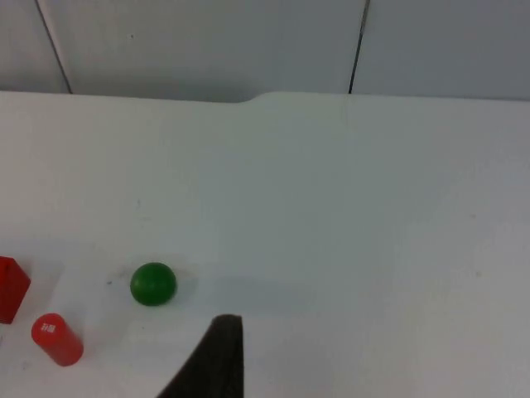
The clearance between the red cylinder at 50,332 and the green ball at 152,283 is 0.060 metres.
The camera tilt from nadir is 37°.
